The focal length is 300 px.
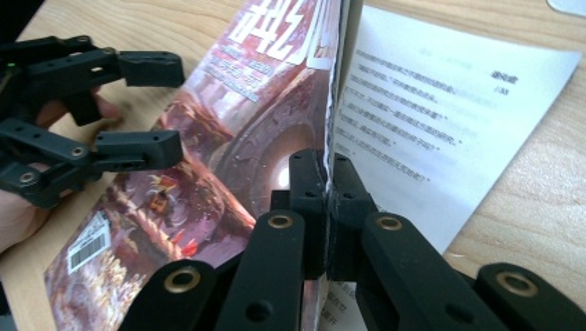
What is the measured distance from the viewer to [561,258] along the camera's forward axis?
10.5 cm

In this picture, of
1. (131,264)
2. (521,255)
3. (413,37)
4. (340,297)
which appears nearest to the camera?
(521,255)

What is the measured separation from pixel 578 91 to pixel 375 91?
7.9cm

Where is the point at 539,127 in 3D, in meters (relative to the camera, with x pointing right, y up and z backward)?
(0.099, 0.015, -0.119)

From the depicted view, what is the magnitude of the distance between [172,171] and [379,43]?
0.470 ft

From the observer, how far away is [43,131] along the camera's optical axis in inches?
6.07

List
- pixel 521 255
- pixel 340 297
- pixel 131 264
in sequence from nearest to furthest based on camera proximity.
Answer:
1. pixel 521 255
2. pixel 340 297
3. pixel 131 264

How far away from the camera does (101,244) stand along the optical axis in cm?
19.6

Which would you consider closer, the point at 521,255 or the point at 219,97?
the point at 521,255

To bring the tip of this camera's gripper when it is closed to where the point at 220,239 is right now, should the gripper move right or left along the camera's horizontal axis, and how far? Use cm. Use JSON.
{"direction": "left", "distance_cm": 4.6}

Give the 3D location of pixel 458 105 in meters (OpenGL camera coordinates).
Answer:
(0.075, 0.027, -0.134)

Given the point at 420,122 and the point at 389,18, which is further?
the point at 389,18

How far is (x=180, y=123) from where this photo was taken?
0.665ft

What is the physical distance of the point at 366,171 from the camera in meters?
0.14

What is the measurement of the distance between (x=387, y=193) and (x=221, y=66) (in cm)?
14.0

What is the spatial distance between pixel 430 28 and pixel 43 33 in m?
0.41

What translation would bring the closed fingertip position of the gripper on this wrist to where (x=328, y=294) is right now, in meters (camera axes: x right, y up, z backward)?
(0.007, -0.048, -0.020)

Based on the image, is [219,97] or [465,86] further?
[219,97]

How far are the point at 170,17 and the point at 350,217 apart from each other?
0.25 meters

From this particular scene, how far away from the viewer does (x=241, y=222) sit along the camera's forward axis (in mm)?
156

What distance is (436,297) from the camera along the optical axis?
44 millimetres

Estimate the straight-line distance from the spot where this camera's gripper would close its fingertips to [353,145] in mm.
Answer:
47

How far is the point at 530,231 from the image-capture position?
0.11m

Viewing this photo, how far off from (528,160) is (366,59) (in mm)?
87

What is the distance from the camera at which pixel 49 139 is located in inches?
5.96

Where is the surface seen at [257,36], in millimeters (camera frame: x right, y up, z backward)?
(-22, 86, -198)

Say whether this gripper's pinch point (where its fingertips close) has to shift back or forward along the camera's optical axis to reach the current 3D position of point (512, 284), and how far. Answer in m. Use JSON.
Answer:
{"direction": "back", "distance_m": 0.056}
